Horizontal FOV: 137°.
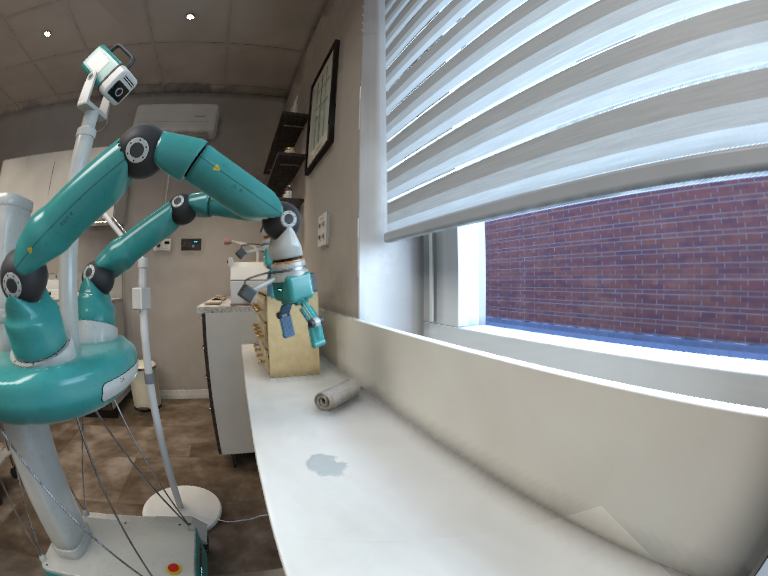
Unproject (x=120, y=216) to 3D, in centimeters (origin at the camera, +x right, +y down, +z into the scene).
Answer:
(-213.4, -57.9, 194.8)

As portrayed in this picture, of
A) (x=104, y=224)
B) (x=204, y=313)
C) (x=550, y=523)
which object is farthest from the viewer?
(x=104, y=224)

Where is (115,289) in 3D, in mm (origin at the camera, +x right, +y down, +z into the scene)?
(-2240, 13, 2030)

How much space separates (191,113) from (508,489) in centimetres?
305.4

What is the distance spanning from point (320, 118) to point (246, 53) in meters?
1.40

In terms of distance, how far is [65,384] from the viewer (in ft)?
1.15

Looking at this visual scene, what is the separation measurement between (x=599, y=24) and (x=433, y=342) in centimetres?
60.6

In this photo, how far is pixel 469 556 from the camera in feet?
0.82

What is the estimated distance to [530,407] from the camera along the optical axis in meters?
0.36

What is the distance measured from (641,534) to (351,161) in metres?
1.10

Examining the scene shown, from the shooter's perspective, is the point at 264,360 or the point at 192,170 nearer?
the point at 192,170

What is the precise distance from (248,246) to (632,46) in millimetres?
2613

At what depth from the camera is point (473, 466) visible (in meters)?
0.44

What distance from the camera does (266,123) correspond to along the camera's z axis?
2.58 metres

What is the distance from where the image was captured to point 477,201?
0.58 metres

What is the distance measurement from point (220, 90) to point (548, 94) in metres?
3.01

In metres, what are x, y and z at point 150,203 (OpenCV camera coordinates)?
(-1.978, -0.716, 2.162)

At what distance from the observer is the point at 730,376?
0.837 feet

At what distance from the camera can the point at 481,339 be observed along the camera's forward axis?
0.78 m

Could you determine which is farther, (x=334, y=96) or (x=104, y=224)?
(x=104, y=224)

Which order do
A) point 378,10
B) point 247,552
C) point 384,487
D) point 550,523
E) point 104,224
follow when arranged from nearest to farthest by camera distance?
point 550,523 → point 384,487 → point 247,552 → point 378,10 → point 104,224

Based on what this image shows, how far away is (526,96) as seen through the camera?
447 millimetres

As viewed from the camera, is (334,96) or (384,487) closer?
(384,487)
